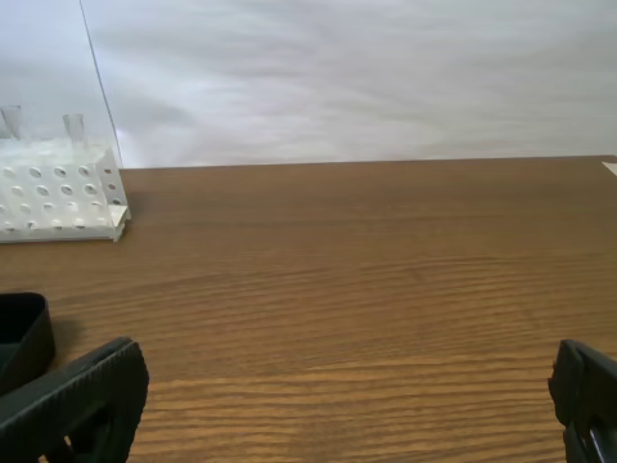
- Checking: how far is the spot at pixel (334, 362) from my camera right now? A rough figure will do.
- 0.31 m
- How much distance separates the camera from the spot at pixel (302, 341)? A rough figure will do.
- 0.33 m
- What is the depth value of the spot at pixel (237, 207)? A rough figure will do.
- 0.52 m
